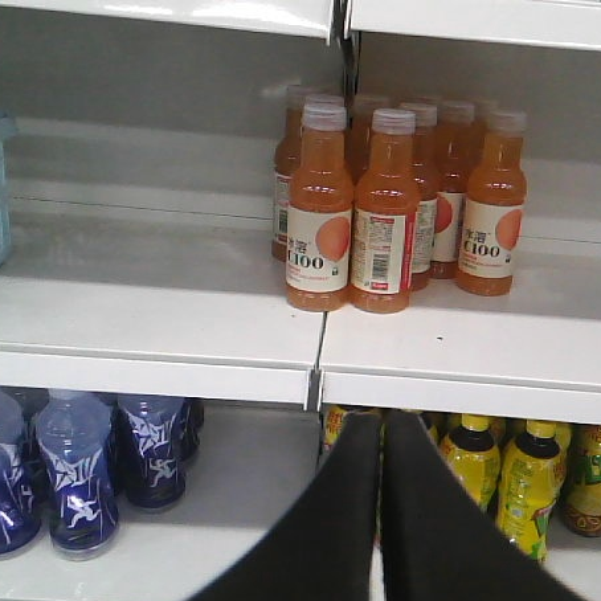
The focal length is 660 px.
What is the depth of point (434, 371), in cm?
57.1
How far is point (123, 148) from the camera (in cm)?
82.0
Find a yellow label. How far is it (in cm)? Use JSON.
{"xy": [530, 486], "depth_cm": 68.3}
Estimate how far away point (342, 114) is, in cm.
59.9
